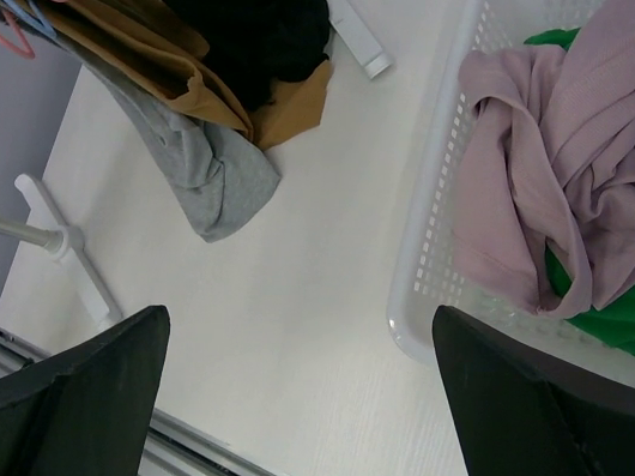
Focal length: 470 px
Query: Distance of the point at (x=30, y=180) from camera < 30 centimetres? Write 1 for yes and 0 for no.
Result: 0
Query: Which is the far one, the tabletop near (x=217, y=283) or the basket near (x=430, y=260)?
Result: tabletop
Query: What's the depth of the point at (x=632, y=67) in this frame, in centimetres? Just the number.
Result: 28.1
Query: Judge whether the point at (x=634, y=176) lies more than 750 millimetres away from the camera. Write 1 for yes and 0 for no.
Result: 0
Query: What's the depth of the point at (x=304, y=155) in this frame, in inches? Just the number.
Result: 21.8
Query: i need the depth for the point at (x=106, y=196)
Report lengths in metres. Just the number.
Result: 0.705
